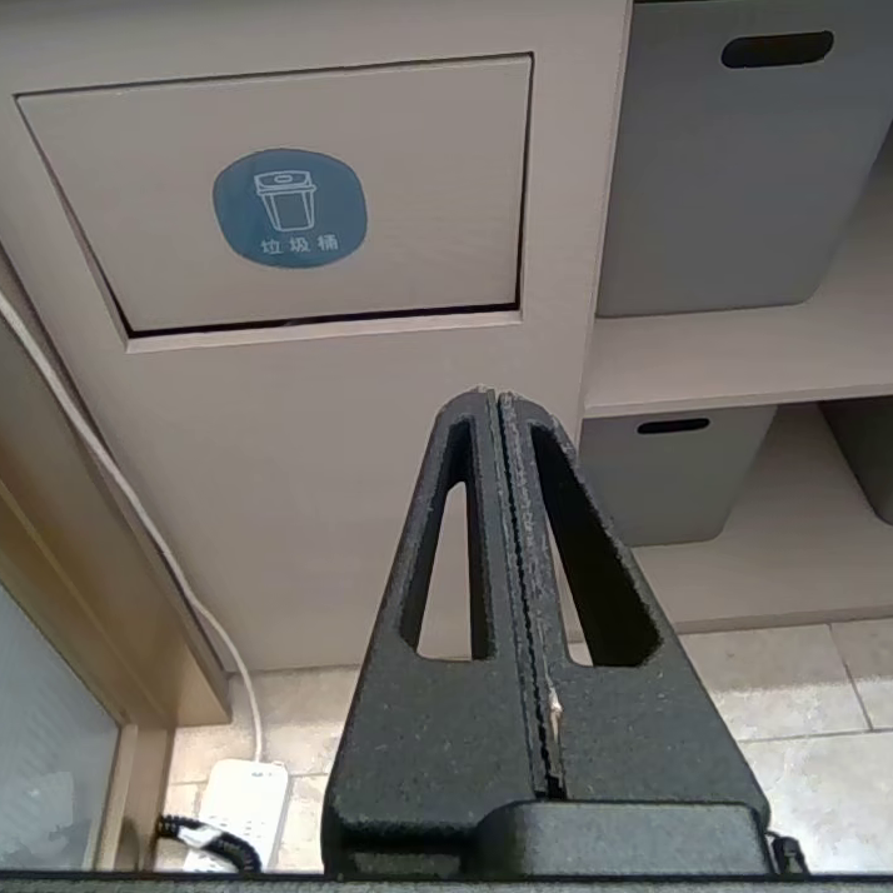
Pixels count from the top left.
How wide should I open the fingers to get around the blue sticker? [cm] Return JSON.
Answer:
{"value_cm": 9.9}
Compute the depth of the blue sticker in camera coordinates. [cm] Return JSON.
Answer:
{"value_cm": 52.9}
